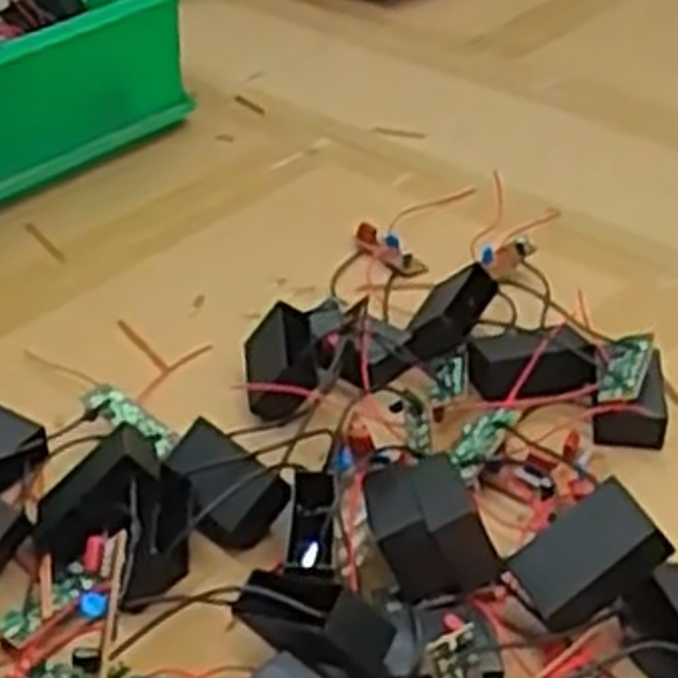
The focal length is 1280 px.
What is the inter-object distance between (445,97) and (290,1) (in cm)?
20.6

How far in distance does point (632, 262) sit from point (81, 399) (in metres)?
0.287

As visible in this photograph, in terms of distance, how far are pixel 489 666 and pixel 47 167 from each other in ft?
1.369

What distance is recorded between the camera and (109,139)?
0.741m

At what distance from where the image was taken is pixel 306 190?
72.2 cm

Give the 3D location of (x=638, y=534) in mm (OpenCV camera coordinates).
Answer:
(99, 64, 426)

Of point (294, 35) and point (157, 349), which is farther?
point (294, 35)

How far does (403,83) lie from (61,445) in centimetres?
40.8

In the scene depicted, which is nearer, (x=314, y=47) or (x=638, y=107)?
(x=638, y=107)

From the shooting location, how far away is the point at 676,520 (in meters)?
0.496

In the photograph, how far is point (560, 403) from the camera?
53.2cm

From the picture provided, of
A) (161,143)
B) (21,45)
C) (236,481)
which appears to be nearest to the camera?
(236,481)

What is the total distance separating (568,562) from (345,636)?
0.273ft

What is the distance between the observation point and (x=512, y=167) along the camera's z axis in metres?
0.712

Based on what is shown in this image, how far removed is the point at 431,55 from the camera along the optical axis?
0.876 metres

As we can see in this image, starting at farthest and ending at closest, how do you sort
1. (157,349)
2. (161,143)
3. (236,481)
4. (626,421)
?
(161,143), (157,349), (626,421), (236,481)

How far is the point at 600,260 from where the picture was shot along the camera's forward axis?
2.108 feet

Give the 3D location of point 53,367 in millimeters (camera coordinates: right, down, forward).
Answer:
(-127, 12, 568)

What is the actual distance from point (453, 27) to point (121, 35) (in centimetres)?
29.2

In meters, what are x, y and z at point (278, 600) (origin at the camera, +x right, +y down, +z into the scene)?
(-0.019, 0.084, 0.413)

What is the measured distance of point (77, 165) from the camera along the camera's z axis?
729 millimetres

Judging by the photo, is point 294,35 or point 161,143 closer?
point 161,143

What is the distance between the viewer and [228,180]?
72.5cm
